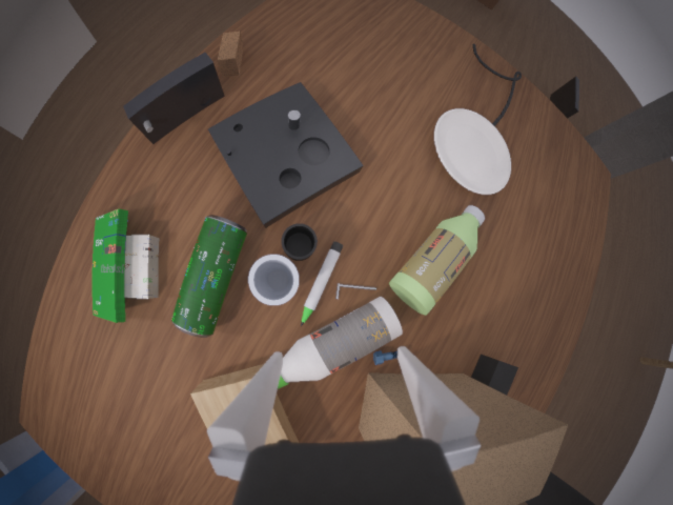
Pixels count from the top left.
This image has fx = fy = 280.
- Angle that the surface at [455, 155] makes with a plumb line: 90 degrees
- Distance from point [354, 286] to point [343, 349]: 8.6 centimeters
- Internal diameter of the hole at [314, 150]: 4.0 centimeters
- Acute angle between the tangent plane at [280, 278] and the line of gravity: 89 degrees
